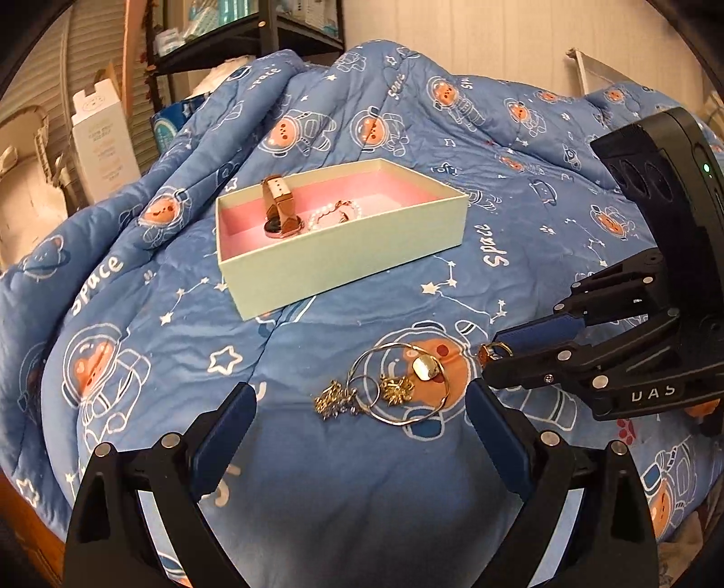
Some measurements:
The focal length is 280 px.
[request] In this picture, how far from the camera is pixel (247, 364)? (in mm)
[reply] 154 mm
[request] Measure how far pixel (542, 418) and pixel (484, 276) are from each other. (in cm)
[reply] 13 cm
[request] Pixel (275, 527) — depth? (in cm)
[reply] 8 cm
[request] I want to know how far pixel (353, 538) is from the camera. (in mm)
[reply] 82 mm
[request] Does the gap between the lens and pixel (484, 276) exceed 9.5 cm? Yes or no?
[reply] yes
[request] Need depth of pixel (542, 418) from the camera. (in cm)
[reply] 11 cm
